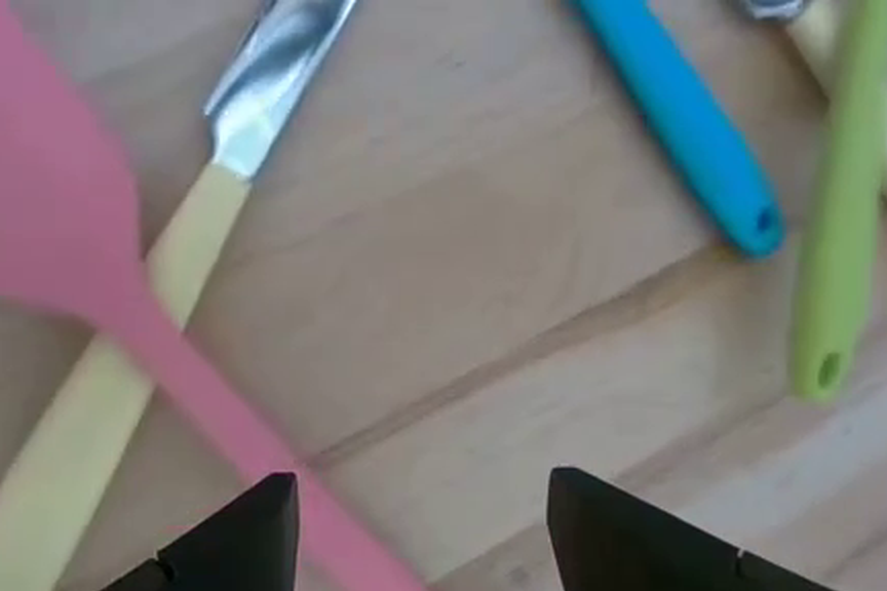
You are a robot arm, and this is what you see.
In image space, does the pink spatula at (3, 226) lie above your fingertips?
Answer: yes
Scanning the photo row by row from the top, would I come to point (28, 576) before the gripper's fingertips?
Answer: no
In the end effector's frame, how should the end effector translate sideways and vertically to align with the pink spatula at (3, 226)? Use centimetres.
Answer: left 7.5 / up 4.0
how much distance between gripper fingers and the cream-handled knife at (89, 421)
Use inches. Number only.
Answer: 3.0
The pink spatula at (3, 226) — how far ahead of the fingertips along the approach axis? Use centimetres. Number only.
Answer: 2.7
